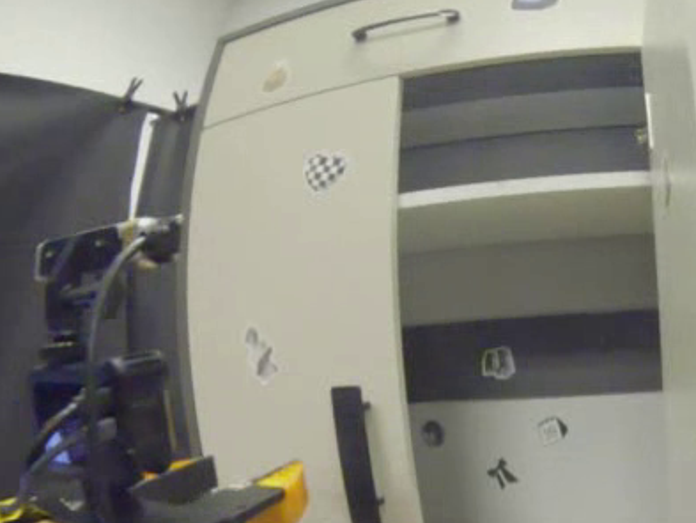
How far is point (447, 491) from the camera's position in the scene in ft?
2.651

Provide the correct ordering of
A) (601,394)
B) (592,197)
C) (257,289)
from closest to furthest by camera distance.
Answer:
(592,197)
(257,289)
(601,394)

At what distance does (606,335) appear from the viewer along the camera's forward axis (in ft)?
2.394

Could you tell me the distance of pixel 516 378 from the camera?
2.582ft

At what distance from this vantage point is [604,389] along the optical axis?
720 mm

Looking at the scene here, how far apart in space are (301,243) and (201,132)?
24.6cm

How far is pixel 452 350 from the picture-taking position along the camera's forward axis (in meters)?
0.841

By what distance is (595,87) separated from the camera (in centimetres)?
56.7

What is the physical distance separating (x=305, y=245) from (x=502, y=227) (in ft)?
0.701

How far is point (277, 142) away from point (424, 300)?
372mm

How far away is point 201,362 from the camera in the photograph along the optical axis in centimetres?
60.6

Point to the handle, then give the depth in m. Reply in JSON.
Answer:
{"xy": [351, 456], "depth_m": 0.479}

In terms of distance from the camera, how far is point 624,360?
2.335 feet

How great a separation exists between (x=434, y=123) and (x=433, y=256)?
239 millimetres

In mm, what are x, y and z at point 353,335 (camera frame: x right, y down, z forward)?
(5, 76, 527)

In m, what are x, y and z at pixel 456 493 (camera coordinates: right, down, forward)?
(0.151, 0.403, 0.801)

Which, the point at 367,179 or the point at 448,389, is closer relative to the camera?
the point at 367,179

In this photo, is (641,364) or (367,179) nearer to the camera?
(367,179)
